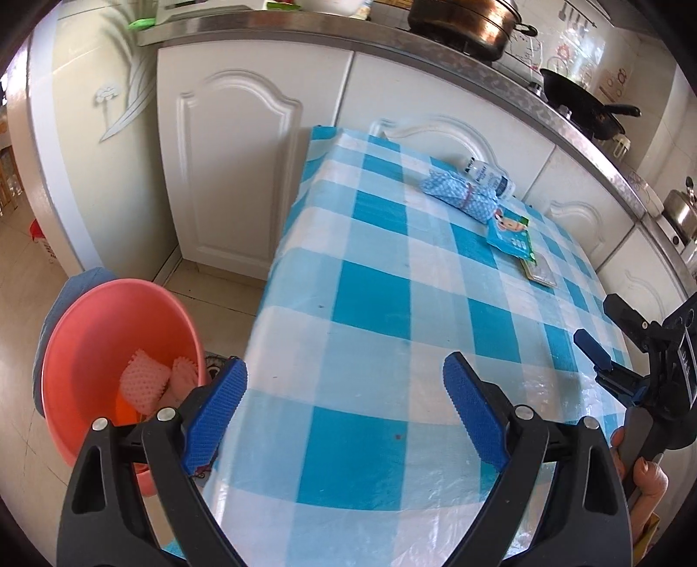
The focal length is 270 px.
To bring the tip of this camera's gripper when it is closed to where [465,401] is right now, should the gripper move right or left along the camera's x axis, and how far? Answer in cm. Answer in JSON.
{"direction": "right", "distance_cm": 4.6}

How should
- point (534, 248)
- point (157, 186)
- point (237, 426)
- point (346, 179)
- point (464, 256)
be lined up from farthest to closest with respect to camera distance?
point (157, 186) > point (534, 248) > point (346, 179) > point (464, 256) > point (237, 426)

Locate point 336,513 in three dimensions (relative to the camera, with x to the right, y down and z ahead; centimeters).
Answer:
(-0.4, 11.6, 9.8)

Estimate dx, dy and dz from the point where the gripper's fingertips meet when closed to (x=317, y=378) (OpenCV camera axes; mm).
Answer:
(-15, 18, 14)

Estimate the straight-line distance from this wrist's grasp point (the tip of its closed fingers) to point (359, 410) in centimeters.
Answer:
3.7

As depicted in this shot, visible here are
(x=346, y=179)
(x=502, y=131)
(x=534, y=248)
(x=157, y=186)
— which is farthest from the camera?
(x=157, y=186)

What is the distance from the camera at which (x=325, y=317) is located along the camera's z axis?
170mm

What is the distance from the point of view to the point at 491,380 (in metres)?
0.17

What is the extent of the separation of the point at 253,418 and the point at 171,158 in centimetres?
61.9

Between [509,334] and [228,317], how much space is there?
774 millimetres

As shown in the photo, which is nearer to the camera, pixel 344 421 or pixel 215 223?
pixel 344 421

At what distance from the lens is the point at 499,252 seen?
0.938 feet

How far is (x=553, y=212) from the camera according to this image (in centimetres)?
45.5

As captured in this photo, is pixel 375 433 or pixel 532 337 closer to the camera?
pixel 375 433

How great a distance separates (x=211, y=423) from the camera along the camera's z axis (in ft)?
0.24

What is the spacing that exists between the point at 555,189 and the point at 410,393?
560 millimetres

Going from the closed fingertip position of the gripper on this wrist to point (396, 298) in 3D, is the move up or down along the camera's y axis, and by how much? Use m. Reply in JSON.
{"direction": "up", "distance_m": 0.025}

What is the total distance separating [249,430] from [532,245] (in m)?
0.43

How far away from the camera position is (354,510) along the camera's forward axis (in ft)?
0.33

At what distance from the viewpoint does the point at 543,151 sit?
364 mm

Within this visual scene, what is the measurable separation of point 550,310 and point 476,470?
22.3 cm

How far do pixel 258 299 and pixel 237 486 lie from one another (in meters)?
0.78

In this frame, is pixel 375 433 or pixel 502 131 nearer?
pixel 375 433

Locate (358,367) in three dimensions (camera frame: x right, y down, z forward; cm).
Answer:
(0.8, 4.9, 15.5)

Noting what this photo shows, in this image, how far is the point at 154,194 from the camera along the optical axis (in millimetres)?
595

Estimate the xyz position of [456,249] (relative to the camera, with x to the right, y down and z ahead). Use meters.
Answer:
(0.117, -0.037, 0.259)

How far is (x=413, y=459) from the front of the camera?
0.12m
